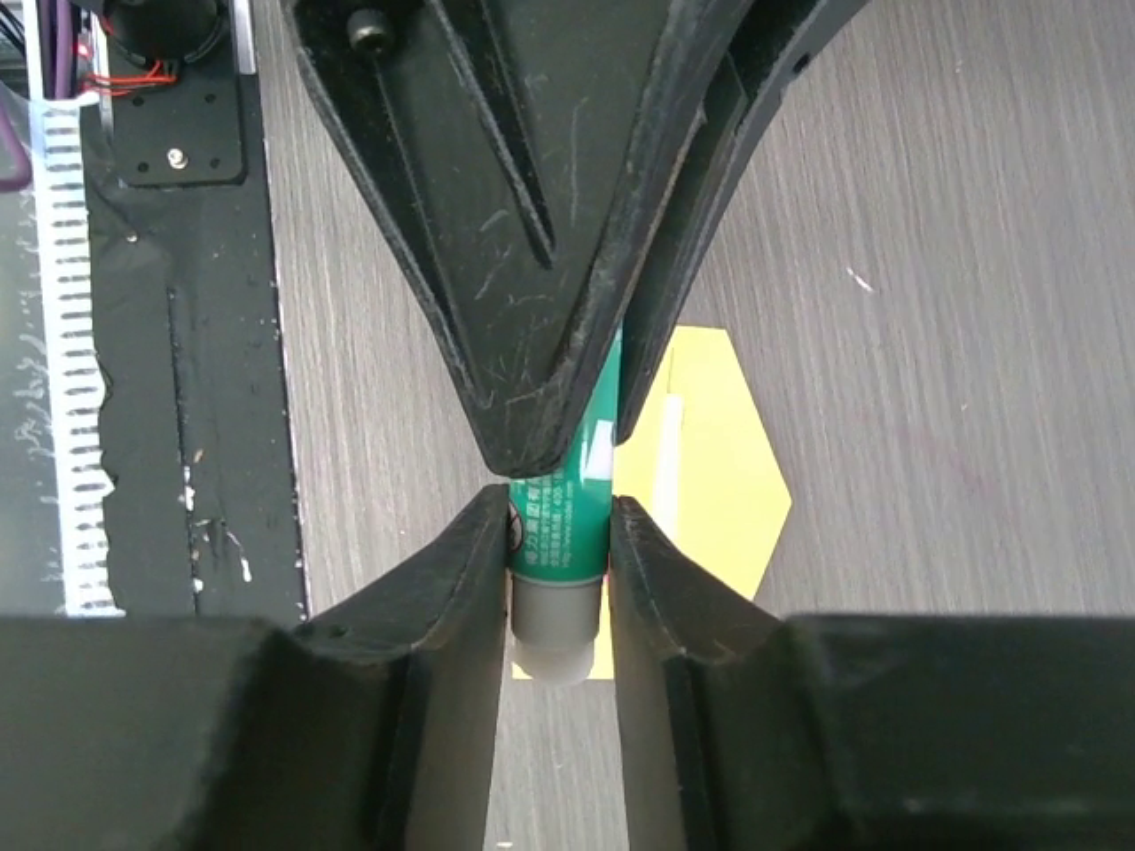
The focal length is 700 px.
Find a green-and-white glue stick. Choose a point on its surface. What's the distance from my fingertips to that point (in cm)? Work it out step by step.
Where the fingertips would meet: pixel (557, 508), depth: about 14.9 cm
Green-and-white glue stick: pixel (561, 509), depth: about 12.8 cm
Forward = object depth - fingertip depth = 12.8 - 14.9 = -2.1 cm
Right of the fingertips: about 0.1 cm
Down from the fingertips: about -0.2 cm
Total distance = sqrt(forward^2 + right^2 + down^2) = sqrt((-2.1)^2 + 0.1^2 + (-0.2)^2) = 2.1 cm
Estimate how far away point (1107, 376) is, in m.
0.484
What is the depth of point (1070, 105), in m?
0.498
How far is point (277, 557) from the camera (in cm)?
40.0
